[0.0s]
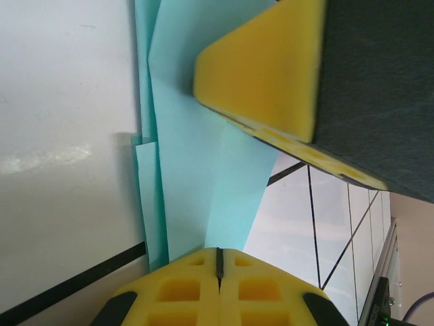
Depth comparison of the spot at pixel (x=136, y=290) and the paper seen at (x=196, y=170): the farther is the paper seen at (x=196, y=170).
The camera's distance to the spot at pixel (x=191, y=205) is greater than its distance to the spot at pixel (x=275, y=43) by 33 mm.
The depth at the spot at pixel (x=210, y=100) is 77 mm.
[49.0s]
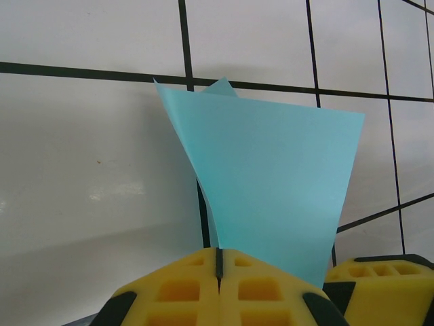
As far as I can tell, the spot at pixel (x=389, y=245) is 230 mm from the camera.
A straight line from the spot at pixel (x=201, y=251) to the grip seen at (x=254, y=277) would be 21 mm long.
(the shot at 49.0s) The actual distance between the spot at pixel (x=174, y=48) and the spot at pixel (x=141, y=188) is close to 70 mm.
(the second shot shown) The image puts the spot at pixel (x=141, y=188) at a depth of 121 mm.
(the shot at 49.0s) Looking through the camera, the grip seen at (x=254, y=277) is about 72 mm away.
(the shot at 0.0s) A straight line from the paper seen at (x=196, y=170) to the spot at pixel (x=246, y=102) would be 37 mm long.
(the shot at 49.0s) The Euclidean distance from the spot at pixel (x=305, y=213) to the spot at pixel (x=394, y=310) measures 75 mm.
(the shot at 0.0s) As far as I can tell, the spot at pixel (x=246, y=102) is 68 mm from the camera.
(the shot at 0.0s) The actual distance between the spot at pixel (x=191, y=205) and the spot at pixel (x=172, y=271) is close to 26 mm.
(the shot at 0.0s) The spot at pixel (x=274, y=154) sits 137 mm from the camera.
